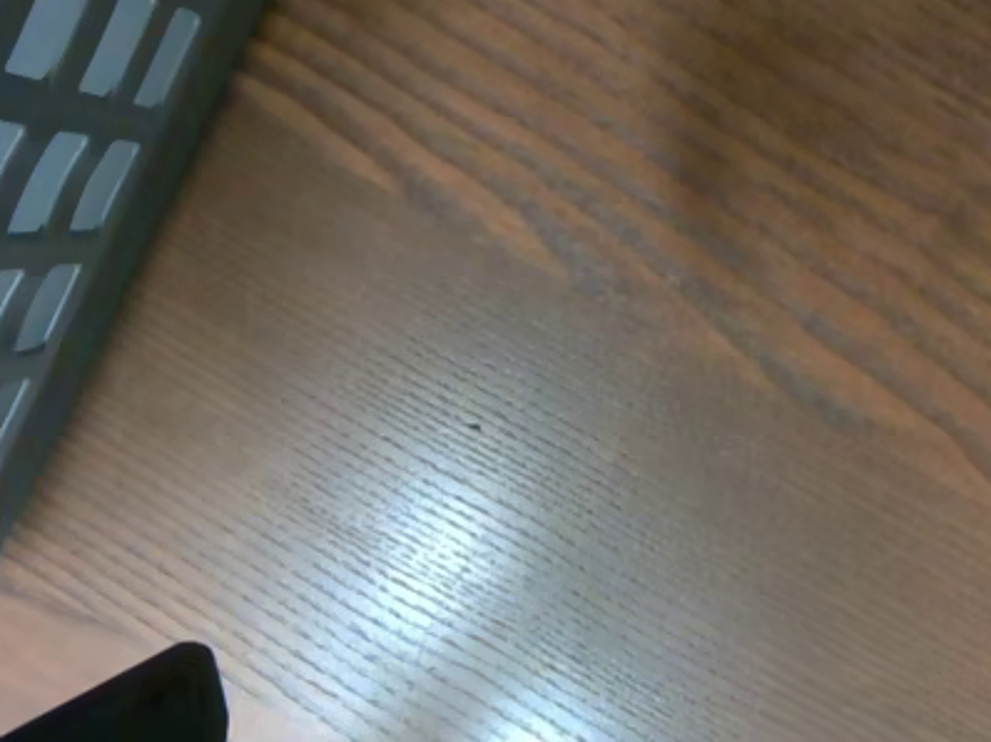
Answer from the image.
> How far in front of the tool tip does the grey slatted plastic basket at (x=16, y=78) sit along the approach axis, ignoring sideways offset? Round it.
0.09 meters
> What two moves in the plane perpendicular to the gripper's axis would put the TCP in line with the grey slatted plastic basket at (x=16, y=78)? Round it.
left 0.11 meters; up 0.06 meters
